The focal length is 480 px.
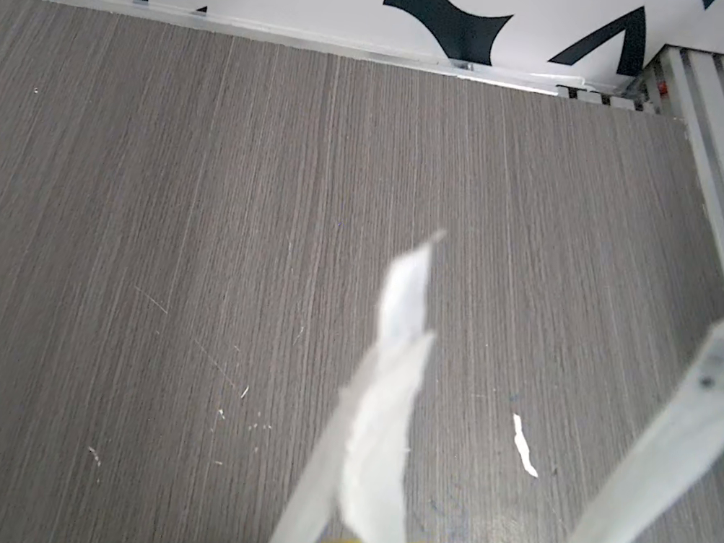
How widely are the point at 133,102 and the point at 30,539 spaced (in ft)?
0.954

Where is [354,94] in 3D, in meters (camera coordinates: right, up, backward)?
(-0.011, 0.133, -0.412)

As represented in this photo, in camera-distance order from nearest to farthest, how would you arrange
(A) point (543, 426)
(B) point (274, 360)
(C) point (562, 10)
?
(B) point (274, 360)
(A) point (543, 426)
(C) point (562, 10)

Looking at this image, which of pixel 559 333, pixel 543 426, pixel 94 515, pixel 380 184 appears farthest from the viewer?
pixel 380 184

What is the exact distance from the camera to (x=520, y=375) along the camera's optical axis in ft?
1.077

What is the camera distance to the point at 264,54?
41.1cm

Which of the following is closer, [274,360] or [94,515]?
[94,515]

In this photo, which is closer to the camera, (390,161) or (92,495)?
(92,495)

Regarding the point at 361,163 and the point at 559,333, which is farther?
the point at 361,163

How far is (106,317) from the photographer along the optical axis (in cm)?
27.3

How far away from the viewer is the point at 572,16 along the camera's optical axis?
1.612ft

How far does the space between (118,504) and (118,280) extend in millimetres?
128

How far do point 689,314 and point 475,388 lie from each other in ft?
0.561

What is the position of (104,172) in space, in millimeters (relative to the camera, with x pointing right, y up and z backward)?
(-184, 66, -321)

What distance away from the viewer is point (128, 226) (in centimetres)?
30.7

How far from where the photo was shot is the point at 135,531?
8.83 inches

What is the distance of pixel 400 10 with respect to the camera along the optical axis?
48.2 centimetres

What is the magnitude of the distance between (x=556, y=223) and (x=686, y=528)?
0.196 metres

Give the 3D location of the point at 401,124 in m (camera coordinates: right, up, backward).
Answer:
(0.026, 0.108, -0.409)

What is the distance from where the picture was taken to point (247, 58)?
405 millimetres

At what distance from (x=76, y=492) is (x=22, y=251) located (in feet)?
0.494

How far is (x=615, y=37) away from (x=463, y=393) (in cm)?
36.8

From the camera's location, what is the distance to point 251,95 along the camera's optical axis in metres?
0.387
